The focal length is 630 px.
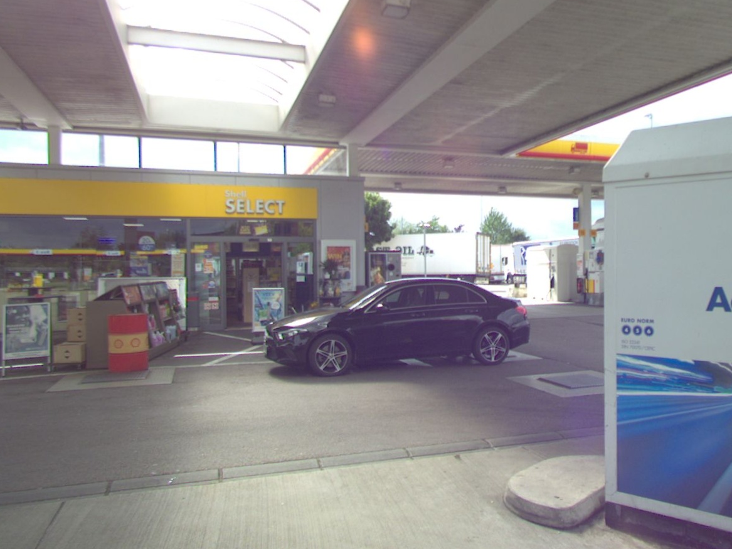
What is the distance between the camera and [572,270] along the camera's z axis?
26.5 meters

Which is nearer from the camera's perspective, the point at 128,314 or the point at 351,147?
the point at 128,314

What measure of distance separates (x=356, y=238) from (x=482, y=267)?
2768cm

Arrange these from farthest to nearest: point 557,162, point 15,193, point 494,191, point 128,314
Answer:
point 494,191 → point 557,162 → point 15,193 → point 128,314

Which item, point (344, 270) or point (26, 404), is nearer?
point (26, 404)

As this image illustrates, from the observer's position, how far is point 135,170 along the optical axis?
53.1 ft

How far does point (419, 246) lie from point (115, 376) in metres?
36.2

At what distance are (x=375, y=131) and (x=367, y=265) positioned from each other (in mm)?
3702

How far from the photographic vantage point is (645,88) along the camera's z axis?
3321mm

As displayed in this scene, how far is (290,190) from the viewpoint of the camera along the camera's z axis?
1698cm

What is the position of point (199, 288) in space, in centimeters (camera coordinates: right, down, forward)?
(-426, 34, 1699)

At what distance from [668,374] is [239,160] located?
2612 cm

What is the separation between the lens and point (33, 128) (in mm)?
15980

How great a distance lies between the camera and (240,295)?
19.5 meters

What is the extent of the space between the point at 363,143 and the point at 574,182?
11.5 meters

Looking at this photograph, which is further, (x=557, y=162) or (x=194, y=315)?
(x=557, y=162)

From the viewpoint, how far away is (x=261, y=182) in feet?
55.4

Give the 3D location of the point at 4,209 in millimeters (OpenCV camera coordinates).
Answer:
(-8174, -1464, 15465)

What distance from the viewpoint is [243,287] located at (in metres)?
18.8

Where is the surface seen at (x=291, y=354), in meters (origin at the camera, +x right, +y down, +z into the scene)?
(-1.09, 1.16, 9.59)

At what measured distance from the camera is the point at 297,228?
20.5 metres

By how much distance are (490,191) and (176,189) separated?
1602 cm

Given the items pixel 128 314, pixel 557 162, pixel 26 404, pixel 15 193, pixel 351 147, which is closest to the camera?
pixel 26 404
